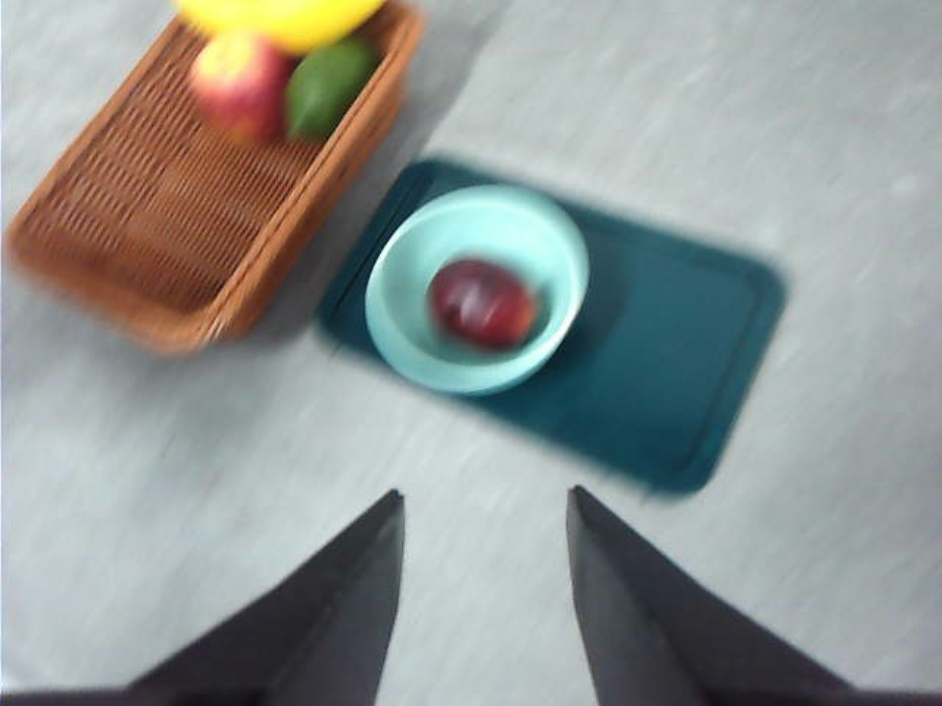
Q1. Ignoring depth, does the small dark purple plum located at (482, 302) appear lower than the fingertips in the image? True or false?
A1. False.

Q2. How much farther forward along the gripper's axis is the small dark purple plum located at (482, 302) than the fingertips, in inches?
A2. The small dark purple plum located at (482, 302): 10 inches.

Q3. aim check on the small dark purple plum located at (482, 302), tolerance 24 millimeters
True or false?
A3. false

